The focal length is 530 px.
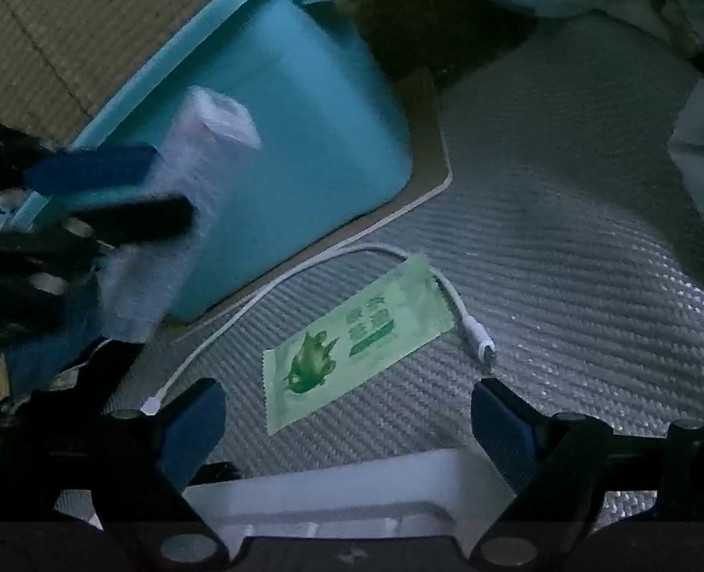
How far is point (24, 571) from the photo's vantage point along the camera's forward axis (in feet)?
0.157

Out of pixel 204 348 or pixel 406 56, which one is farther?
pixel 406 56

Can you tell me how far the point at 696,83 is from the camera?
18.3cm

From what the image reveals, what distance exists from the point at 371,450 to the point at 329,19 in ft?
0.810

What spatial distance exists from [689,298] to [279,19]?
8.65 inches

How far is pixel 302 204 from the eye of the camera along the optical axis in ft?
1.045

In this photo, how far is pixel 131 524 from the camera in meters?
0.062

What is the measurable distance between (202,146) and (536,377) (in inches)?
5.59

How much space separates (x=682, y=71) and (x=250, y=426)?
0.880ft

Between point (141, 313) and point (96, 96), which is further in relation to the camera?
point (96, 96)

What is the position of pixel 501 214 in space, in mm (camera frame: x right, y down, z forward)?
(70, -33, 245)

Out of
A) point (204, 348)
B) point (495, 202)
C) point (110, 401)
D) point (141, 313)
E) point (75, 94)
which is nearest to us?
point (141, 313)

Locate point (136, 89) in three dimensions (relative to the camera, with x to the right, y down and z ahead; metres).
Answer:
(-0.111, -0.101, 0.250)

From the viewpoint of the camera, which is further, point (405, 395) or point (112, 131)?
point (112, 131)

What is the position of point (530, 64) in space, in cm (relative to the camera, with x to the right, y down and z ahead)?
(11.0, -13.5, 30.0)

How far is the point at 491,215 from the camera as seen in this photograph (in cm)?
24.9

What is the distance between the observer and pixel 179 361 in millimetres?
373

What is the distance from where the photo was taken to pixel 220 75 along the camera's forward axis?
256 mm

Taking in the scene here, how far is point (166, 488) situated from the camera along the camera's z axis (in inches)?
2.80

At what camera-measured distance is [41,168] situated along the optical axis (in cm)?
19.4

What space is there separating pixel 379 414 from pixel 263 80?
173mm

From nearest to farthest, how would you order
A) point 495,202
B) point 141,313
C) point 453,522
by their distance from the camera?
point 453,522 < point 141,313 < point 495,202
